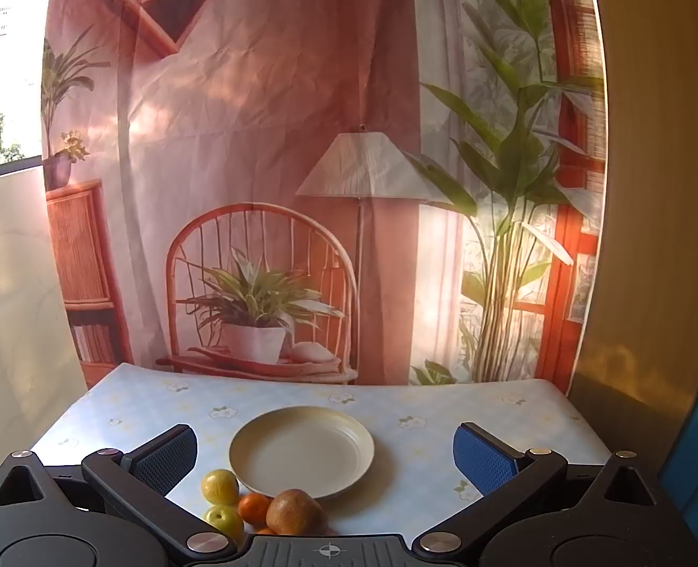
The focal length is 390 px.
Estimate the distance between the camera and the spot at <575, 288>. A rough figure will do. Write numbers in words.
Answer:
Seventy-four centimetres.
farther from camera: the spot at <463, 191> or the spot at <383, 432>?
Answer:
The spot at <463, 191>.
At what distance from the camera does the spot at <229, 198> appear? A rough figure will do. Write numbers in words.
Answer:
Seventy-two centimetres.
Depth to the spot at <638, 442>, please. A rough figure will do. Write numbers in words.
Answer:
Sixty-eight centimetres.
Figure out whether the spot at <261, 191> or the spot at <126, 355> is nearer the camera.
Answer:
The spot at <261, 191>.
